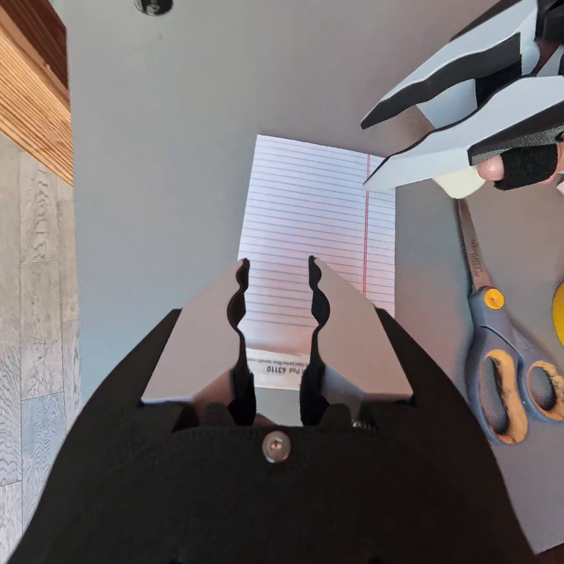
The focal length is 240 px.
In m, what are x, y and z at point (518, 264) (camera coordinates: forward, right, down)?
(0.214, 0.214, -0.016)

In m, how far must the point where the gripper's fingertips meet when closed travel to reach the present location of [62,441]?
1.401

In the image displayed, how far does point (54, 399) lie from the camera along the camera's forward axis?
100.4cm

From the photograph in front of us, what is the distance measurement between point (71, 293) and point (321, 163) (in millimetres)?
1353

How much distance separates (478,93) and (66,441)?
0.879ft

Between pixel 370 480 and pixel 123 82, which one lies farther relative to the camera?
pixel 123 82

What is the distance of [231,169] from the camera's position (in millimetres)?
202

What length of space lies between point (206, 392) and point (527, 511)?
0.872ft

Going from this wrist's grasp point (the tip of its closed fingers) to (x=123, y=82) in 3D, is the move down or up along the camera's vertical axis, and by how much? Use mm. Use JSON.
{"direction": "up", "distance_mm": 160}

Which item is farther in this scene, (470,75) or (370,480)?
(470,75)

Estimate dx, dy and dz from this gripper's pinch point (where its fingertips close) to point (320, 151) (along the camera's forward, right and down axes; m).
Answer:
(0.062, 0.035, -0.104)

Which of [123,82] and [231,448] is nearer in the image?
[231,448]

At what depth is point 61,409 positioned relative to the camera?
0.999 m

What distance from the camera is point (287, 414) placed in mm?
168

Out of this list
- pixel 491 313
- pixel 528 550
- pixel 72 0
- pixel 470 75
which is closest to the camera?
pixel 528 550

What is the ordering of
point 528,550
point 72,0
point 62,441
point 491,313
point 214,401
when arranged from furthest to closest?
point 62,441 > point 72,0 > point 491,313 > point 214,401 > point 528,550

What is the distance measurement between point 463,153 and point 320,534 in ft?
0.574

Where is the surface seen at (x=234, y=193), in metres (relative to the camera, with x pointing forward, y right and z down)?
(0.198, -0.039, -0.074)

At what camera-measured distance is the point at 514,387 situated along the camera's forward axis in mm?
180

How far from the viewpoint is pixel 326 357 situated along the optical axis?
0.242 ft

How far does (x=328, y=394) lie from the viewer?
73mm

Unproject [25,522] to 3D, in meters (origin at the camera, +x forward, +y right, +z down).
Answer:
(0.917, -0.992, 0.930)

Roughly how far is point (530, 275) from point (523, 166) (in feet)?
0.446

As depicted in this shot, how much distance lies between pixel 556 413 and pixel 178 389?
0.919ft

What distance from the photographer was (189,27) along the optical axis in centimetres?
22.7

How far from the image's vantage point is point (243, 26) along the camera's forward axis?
234 millimetres

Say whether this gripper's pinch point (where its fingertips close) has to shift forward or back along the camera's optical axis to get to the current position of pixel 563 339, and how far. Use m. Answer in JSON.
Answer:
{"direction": "forward", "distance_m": 0.049}
